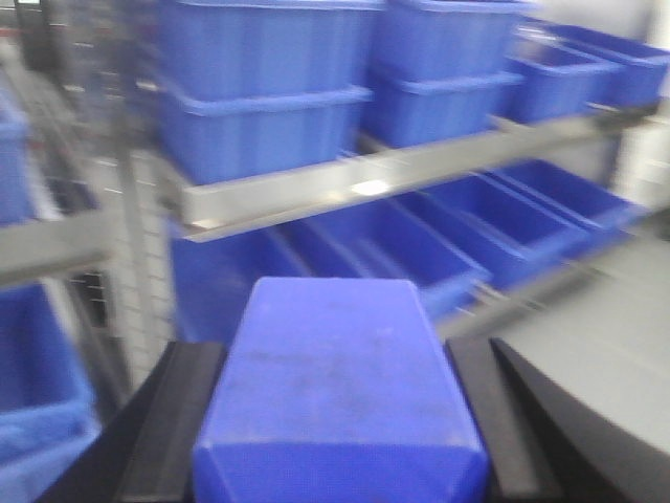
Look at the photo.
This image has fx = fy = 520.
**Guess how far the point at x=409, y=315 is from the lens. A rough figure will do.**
The depth is 4 in.

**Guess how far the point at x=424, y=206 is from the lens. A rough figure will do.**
The depth is 78 in.

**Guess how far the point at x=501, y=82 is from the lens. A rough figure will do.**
The depth is 52 in.

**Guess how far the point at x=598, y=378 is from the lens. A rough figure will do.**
The depth is 80 in.

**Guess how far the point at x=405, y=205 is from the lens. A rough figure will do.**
The depth is 79 in.

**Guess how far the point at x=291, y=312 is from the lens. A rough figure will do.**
The depth is 4 in.

